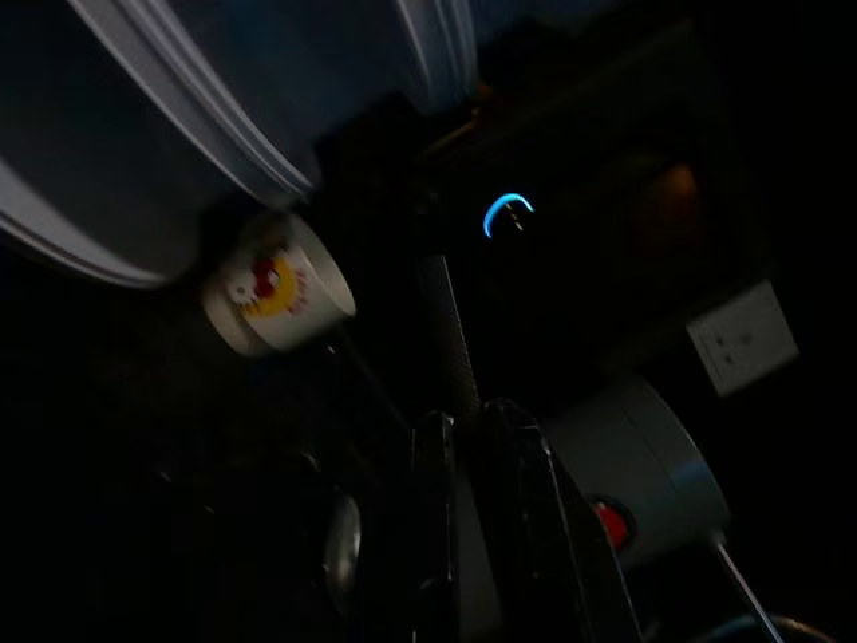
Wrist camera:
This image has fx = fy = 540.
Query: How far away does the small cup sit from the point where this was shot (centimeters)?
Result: The distance between the lens and the small cup is 36.0 cm.
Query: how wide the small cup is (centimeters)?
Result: The small cup measures 10.1 cm across.
